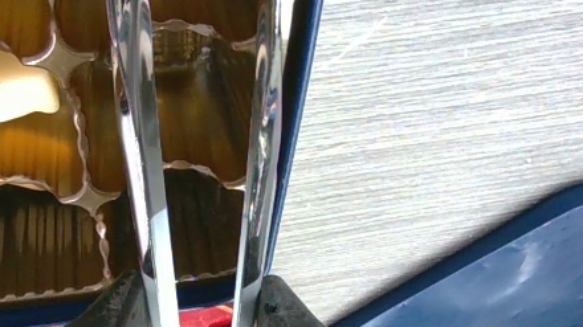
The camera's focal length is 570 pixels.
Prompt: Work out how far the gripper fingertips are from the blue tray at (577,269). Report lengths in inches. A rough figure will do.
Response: 11

